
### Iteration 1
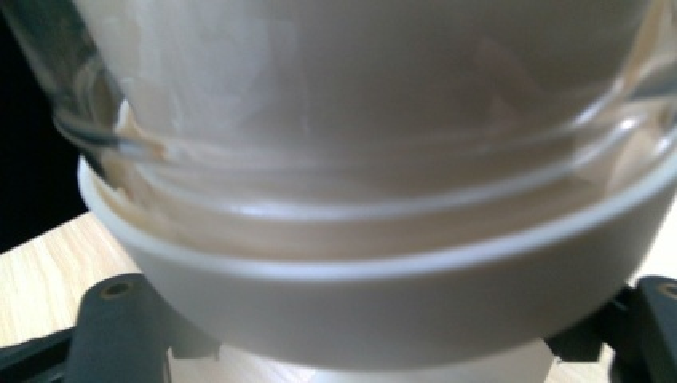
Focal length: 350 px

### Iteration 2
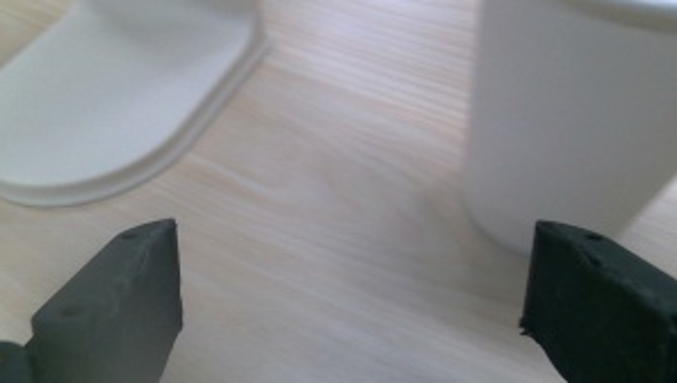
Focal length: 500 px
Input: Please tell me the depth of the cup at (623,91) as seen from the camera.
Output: 103 mm
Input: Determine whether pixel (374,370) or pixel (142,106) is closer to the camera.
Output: pixel (374,370)
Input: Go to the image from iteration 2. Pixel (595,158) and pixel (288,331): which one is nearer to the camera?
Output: pixel (595,158)
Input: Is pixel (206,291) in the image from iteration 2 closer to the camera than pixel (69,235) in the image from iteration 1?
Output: yes
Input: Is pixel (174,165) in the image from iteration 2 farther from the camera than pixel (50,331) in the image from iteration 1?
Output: no
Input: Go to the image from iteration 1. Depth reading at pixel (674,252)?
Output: 270 mm
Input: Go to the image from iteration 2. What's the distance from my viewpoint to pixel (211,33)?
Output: 226 mm
